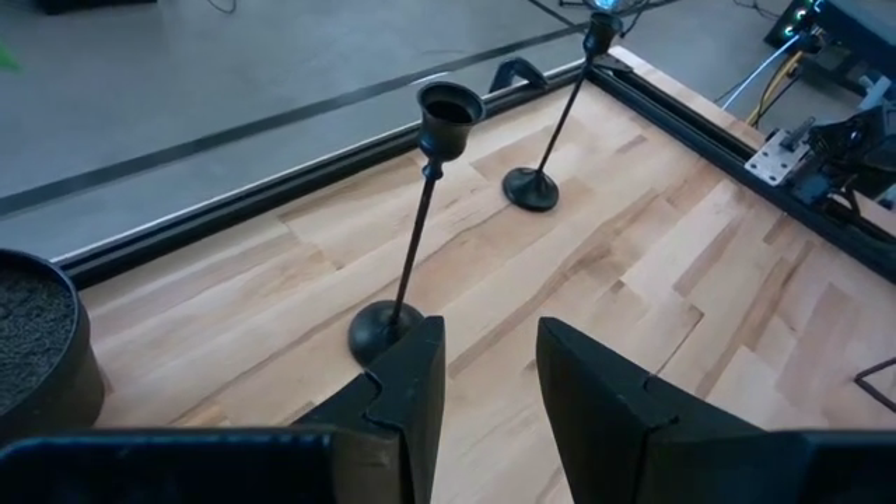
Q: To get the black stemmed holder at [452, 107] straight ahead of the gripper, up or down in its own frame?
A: The gripper should go up.
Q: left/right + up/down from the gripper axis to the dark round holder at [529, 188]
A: Go 8.0 cm to the right and 4.6 cm down.
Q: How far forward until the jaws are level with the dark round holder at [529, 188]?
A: 43.0 cm ahead.
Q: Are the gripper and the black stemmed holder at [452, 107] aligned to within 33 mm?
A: No.
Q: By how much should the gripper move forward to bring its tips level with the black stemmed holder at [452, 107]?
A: Close to 13.5 cm.
